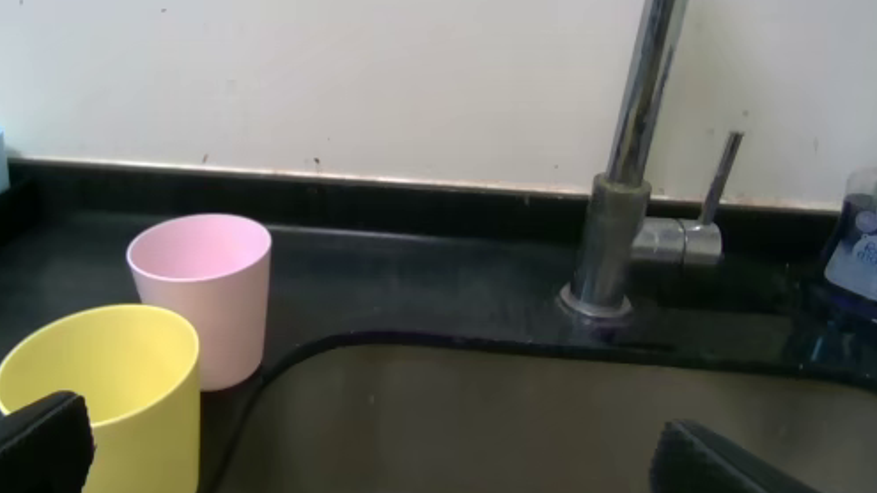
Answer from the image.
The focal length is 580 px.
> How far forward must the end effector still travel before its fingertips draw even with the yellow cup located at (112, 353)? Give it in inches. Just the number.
5.4
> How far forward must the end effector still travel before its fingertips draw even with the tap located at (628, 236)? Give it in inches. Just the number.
10.3
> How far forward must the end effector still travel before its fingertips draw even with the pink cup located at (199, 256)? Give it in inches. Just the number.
8.8
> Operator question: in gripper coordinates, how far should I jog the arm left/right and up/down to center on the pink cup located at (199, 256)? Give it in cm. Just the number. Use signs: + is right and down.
-10.6, 9.7
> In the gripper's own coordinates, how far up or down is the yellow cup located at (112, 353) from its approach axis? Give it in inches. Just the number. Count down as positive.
3.9
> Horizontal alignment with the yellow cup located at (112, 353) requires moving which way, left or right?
left
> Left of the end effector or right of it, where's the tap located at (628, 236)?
right
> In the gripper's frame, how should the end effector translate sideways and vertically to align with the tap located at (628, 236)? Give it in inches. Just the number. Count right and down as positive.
6.3, 4.0
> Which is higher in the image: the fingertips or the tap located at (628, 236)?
the tap located at (628, 236)
